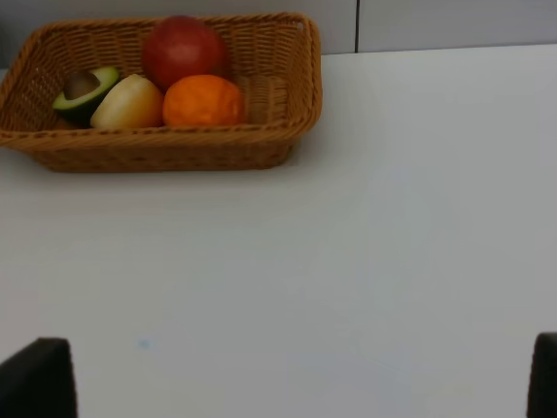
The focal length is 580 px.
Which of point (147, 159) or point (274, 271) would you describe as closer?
point (274, 271)

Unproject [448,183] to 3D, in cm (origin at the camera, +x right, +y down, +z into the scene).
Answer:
(14.8, -2.2, 50.9)

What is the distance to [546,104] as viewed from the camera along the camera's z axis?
577mm

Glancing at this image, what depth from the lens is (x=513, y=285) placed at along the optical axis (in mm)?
429

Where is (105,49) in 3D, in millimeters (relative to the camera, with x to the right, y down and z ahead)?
(-180, -166, 619)

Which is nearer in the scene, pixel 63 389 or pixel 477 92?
pixel 63 389

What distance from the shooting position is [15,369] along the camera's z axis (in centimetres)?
10.0

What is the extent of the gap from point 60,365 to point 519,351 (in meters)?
0.350

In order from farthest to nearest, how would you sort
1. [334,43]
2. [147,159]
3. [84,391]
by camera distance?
[334,43]
[147,159]
[84,391]

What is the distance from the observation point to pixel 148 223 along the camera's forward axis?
1.637 feet

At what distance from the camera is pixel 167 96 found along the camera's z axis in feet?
1.710

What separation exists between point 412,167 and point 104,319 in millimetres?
290

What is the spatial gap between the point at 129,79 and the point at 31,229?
0.514ft

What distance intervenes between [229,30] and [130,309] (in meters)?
0.312

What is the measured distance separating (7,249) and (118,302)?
118 mm

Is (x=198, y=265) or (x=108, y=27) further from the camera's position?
(x=108, y=27)

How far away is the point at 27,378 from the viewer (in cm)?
9.9

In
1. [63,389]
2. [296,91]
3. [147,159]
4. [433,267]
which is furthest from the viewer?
[296,91]

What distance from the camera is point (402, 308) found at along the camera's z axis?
0.420 m

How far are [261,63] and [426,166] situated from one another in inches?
8.53

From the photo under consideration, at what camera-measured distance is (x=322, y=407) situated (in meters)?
0.372

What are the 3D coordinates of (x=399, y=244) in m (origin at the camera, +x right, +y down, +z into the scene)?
(0.096, 0.028, 0.463)

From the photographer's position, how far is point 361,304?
426 mm
